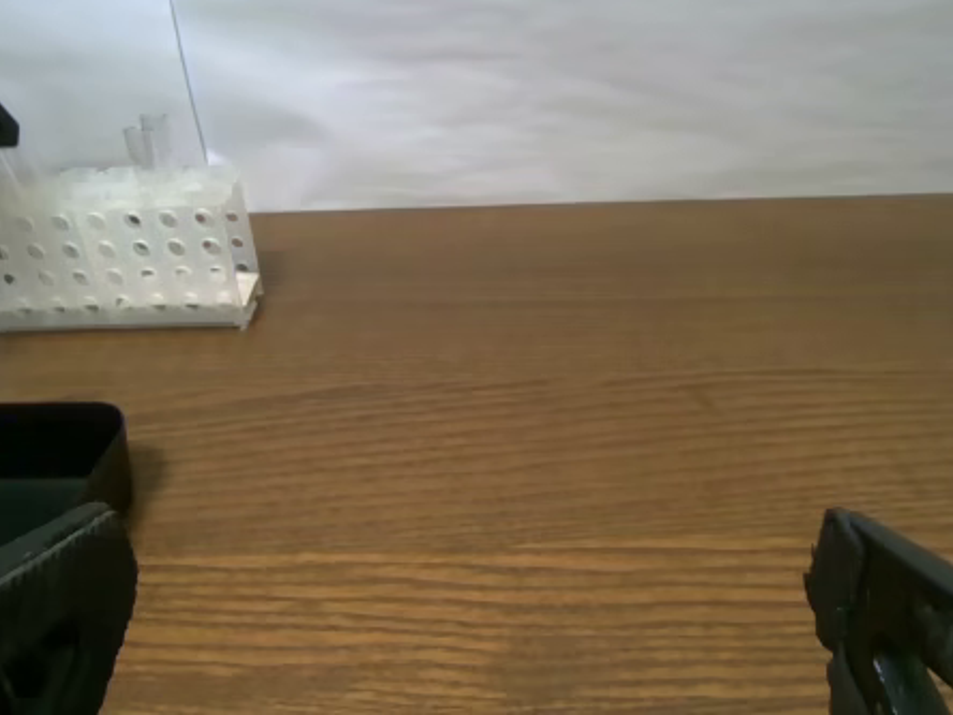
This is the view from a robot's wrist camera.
Input: How far do I need to slide sideways to line up with the white perforated rack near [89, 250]?
[A] right: 26.0 cm
[B] left: 26.0 cm
Output: B
Input: 80 cm forward along the gripper axis — would that still leave it short of the white perforated rack?
[A] No
[B] Yes
Output: A
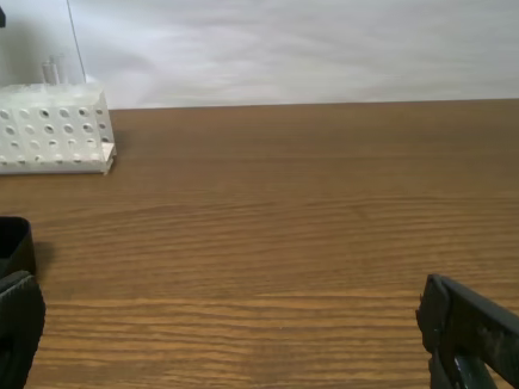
Input: How far do I need to slide sideways to line up with the white perforated rack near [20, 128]?
[A] left: 25.7 cm
[B] right: 25.7 cm
Output: A
Input: 10 cm forward along the gripper axis — would that still leave it short of the white perforated rack?
[A] Yes
[B] No
Output: A
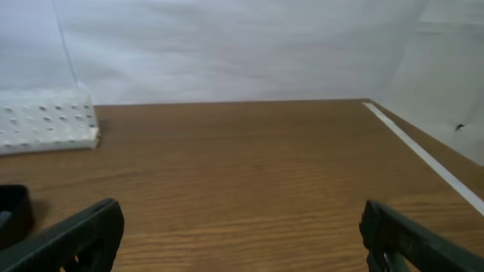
Input: How far do I need to slide sideways to line up with the white perforated rack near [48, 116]?
[A] left: 32.1 cm
[B] right: 32.1 cm
Output: A
Input: 10 cm forward along the gripper axis — would that still leave it short of the white perforated rack?
[A] Yes
[B] No
Output: A
